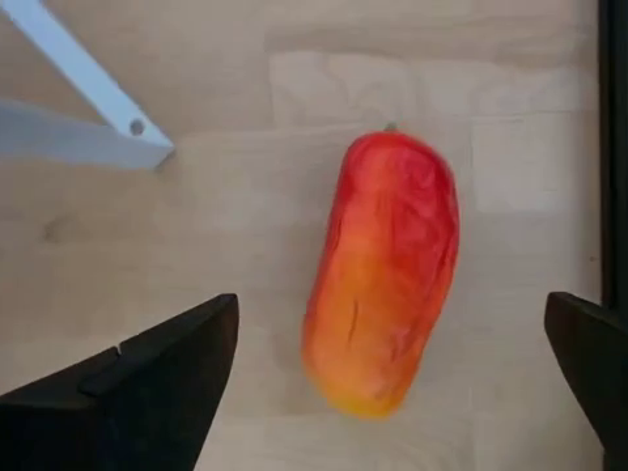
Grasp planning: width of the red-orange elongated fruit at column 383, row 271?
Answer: 5 cm
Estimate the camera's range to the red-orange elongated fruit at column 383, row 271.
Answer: 16 cm
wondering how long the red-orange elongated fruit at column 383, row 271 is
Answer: 11 cm
